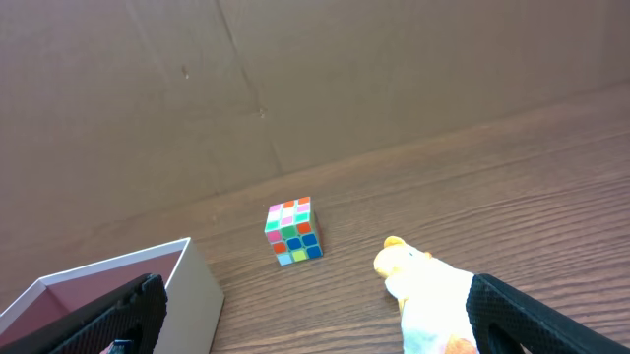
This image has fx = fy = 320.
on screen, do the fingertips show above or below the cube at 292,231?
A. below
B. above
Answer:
A.
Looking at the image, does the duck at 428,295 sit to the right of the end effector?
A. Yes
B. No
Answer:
A.
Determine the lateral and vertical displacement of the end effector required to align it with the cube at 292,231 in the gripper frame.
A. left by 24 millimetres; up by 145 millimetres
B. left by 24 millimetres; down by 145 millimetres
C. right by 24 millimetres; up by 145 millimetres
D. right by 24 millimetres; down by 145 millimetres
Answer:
B.
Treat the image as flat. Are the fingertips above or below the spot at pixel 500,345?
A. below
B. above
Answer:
B.
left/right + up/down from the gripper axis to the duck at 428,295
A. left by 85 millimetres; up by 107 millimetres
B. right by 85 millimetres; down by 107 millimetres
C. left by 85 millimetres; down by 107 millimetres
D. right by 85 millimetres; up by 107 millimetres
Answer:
B.
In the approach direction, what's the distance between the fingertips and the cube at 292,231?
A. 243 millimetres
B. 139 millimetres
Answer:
A.
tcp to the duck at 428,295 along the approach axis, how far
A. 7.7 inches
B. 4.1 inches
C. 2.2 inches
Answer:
B.
